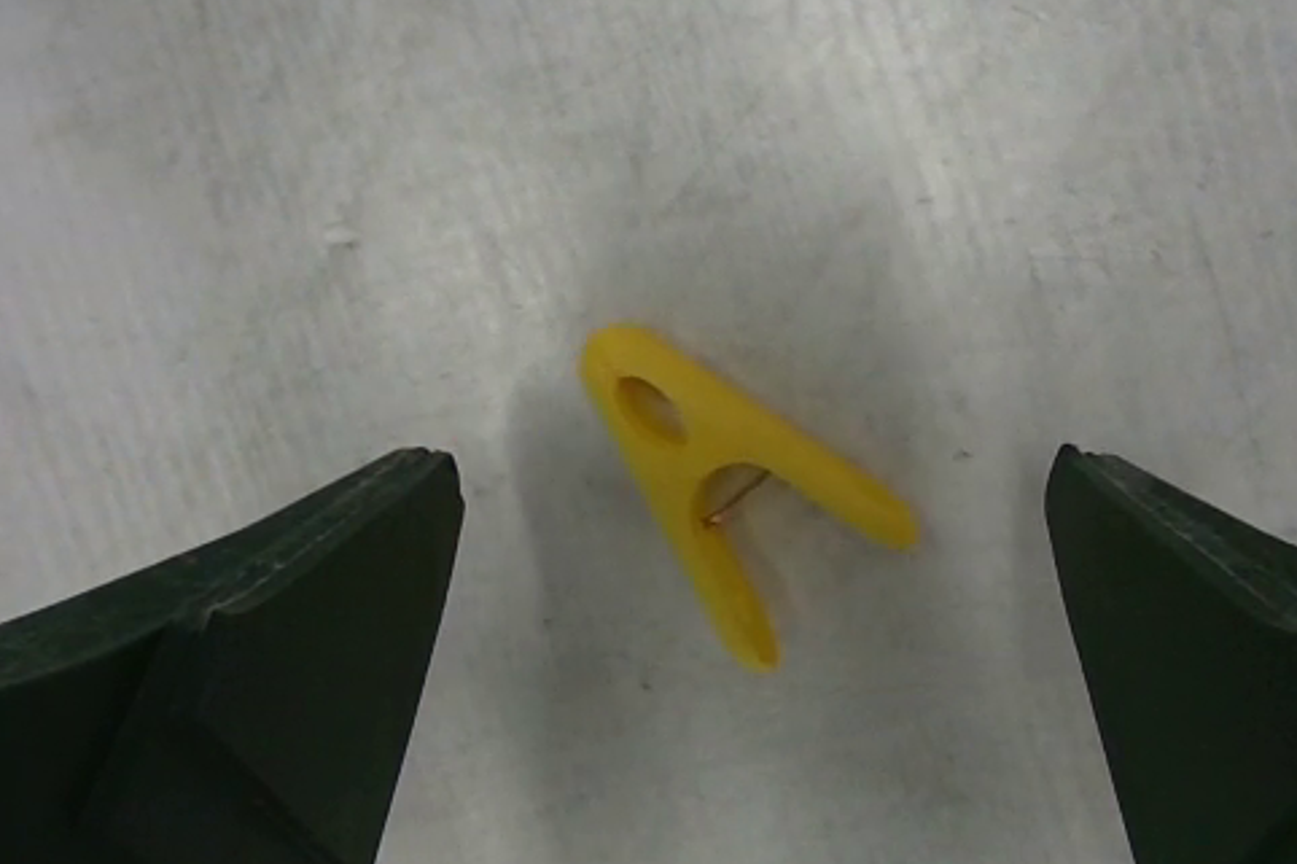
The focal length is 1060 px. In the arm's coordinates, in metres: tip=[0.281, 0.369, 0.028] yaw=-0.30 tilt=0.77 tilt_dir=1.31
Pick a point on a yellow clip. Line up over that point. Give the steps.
Yellow clip: at (719, 475)
Where the gripper would land: (737, 442)
Error right in the image: about -0.003 m
Error up in the image: about -0.007 m
Image right, in the arm's axes = (cos(yaw), sin(yaw)) = (cos(-0.30), sin(-0.30)) = (0.955, -0.296)
Image up, in the arm's axes = (-sin(yaw), cos(yaw)) = (0.296, 0.955)
Move = error right * image right + error up * image up = -0.003 * (0.955, -0.296) + (-0.007) * (0.296, 0.955) = (-0.005, -0.006) m
New position = tip + move = (0.281, 0.369) + (-0.005, -0.006) = (0.276, 0.363) m
Length of the move = sqrt((-0.005)^2 + (-0.006)^2) = 0.008 m
Lined up to begin with (within 0.02 m)? 0.008 < 0.02, so yes
